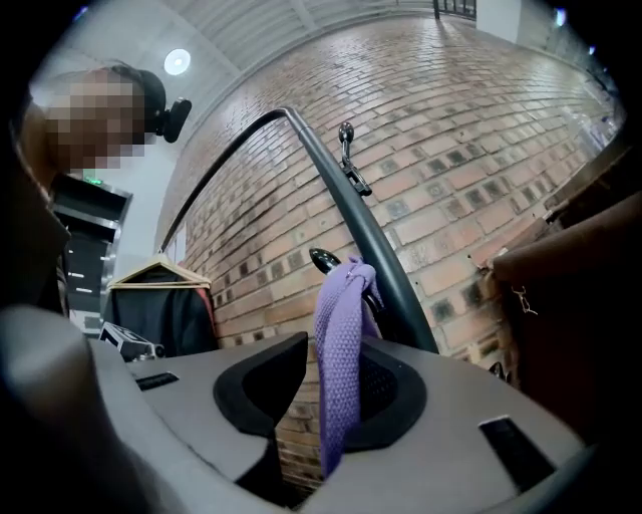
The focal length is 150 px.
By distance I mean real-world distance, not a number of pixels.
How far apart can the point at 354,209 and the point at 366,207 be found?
0.48 inches

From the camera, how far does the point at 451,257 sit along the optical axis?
0.268 metres

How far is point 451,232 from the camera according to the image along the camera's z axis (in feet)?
0.901

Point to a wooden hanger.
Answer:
(163, 282)

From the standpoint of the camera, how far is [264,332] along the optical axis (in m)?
0.435

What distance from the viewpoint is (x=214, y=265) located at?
62.0 cm

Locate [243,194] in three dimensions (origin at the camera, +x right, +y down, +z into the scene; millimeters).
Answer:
(-348, -285, 616)

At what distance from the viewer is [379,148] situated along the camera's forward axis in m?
0.383

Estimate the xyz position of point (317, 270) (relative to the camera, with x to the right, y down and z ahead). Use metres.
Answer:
(-0.006, 0.035, 0.393)

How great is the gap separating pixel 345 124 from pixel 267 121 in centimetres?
27.6

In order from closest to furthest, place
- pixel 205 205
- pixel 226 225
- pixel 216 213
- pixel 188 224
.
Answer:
pixel 226 225
pixel 216 213
pixel 205 205
pixel 188 224

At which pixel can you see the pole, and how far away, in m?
(350, 210), 0.125 m

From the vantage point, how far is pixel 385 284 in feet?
0.356

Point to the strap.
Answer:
(342, 351)

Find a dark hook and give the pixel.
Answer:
[323, 261]

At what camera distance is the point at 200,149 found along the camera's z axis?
1.356 meters

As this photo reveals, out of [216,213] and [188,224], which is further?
[188,224]

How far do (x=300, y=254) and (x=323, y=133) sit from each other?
480mm

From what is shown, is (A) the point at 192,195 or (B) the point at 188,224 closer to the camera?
(A) the point at 192,195

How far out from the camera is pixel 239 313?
497 mm

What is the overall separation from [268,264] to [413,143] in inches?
22.97
